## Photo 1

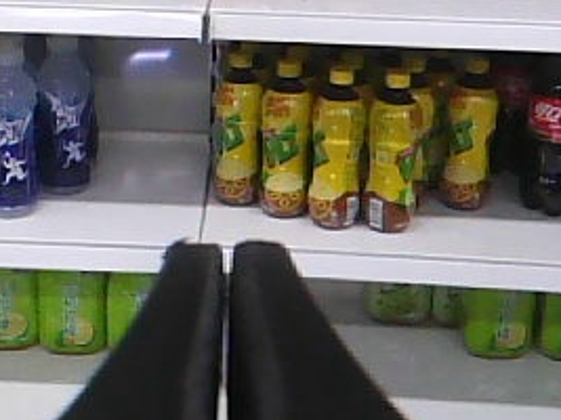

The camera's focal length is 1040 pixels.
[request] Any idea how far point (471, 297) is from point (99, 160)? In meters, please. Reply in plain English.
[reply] The real-world distance between point (471, 297) and point (99, 160) is approximately 0.56 meters.
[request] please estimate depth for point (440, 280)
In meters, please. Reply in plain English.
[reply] Judging by eye, point (440, 280) is 1.27 meters from the camera.
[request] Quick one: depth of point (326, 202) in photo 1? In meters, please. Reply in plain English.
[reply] The photo places point (326, 202) in photo 1 at a depth of 1.30 meters.
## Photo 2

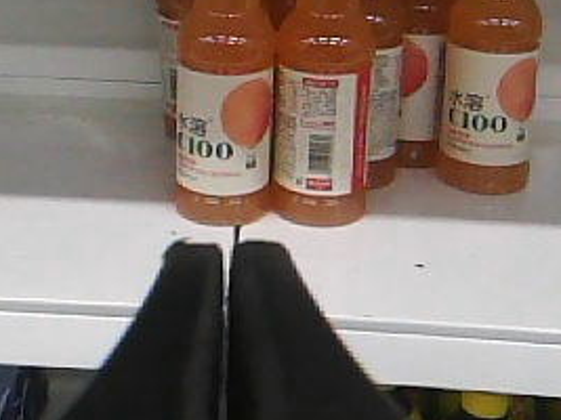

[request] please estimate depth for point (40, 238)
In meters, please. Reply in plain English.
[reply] The camera sees point (40, 238) at a depth of 0.65 meters.
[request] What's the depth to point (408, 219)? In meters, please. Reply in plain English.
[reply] The camera depth at point (408, 219) is 0.70 meters.
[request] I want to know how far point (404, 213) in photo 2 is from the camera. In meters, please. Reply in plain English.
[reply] The camera sees point (404, 213) in photo 2 at a depth of 0.71 meters.
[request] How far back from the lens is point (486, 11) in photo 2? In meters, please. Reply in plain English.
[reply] Measured from the camera, point (486, 11) in photo 2 is 0.70 meters away.
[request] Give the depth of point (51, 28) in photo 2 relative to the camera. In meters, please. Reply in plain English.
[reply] Measured from the camera, point (51, 28) in photo 2 is 0.86 meters away.
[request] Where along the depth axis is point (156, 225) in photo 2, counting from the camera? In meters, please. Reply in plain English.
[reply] Along the camera's viewing axis, point (156, 225) in photo 2 is 0.67 meters out.
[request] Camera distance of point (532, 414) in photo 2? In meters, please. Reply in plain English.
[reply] The camera sees point (532, 414) in photo 2 at a depth of 0.72 meters.
